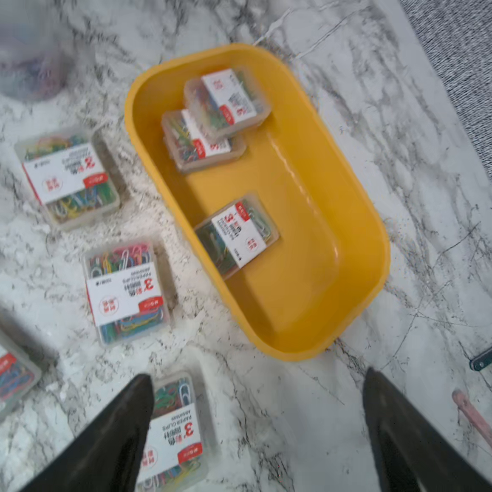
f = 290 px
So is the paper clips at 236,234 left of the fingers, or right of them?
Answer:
It's left for the paper clips at 236,234.
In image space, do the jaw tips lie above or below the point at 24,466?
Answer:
In the picture, the jaw tips are above the point at 24,466.
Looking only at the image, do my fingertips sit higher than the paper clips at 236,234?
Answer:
No.
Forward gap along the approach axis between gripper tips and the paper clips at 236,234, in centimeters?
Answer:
Around 16.2 cm forward.
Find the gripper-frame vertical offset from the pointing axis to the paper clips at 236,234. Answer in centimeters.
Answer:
It's 2.8 cm down in the gripper's frame.
